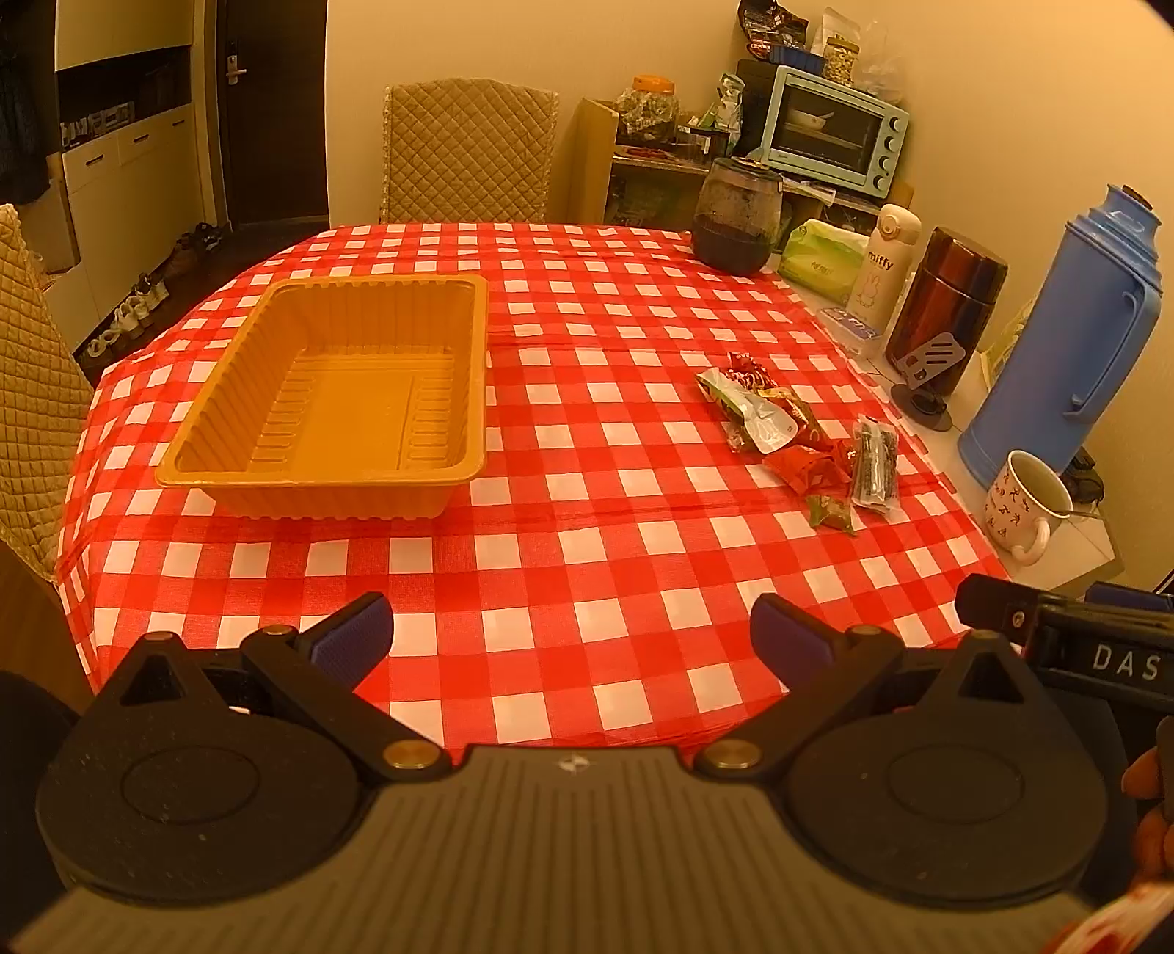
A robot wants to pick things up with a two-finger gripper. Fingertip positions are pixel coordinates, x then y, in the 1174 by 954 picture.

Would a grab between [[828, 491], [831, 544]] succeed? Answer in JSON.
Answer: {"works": true}

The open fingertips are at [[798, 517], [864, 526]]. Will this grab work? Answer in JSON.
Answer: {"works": true}

